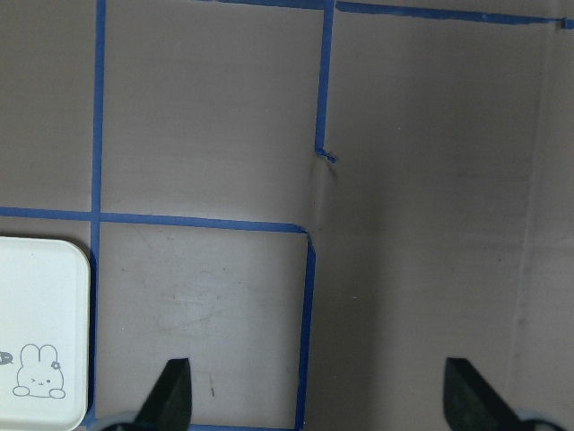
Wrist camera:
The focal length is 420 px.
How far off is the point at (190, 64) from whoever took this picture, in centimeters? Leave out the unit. 44.5
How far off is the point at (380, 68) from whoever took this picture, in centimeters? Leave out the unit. 44.9
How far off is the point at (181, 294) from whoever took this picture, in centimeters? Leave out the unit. 46.8
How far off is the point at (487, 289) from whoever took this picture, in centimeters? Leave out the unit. 47.3
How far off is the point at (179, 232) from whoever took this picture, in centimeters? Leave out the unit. 46.2
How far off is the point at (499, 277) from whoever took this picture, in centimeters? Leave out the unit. 47.2
